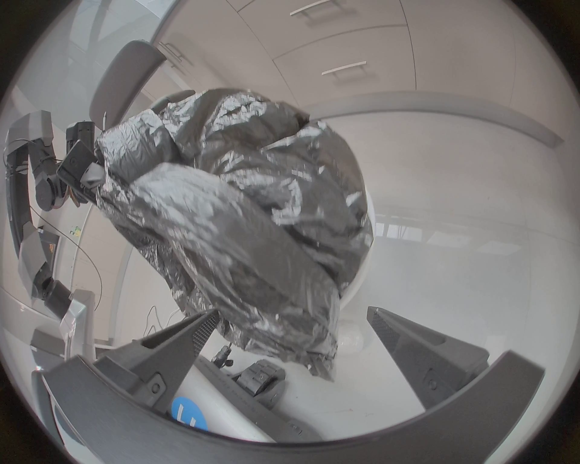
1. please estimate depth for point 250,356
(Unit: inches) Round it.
14 in.
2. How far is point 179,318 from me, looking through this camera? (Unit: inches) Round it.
23 in.
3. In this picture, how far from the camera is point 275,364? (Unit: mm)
313 mm.
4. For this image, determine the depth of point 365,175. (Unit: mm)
428 mm.
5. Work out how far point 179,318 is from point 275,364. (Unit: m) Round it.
0.55 m.
